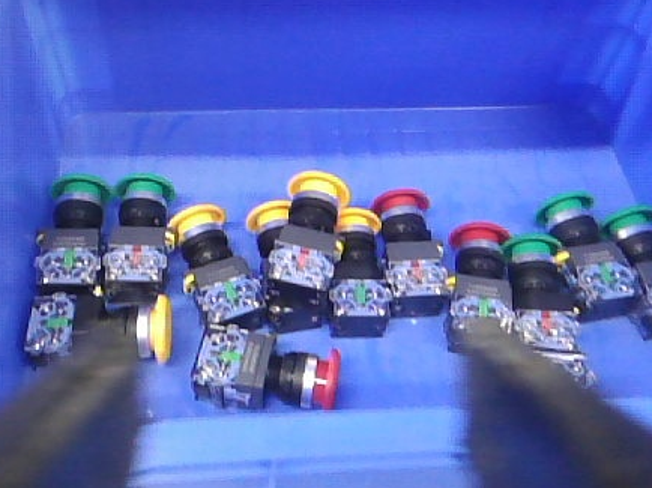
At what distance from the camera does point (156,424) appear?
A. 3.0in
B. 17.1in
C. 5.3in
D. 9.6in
D. 9.6in
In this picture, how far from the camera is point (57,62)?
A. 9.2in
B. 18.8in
B. 18.8in
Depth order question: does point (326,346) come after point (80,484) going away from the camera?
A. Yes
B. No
A. Yes
